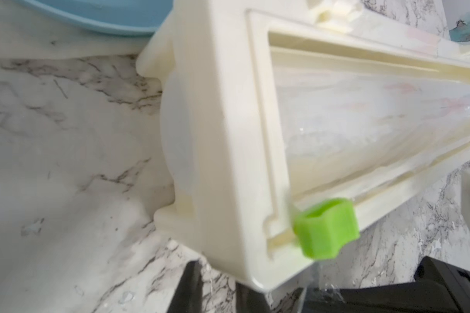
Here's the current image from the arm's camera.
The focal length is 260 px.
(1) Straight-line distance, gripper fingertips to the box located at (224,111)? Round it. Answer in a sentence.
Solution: The distance separating the box located at (224,111) from the fingertips is 6 cm.
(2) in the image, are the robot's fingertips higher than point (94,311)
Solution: Yes.
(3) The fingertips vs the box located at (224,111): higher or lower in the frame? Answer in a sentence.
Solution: The fingertips are lower in the frame.
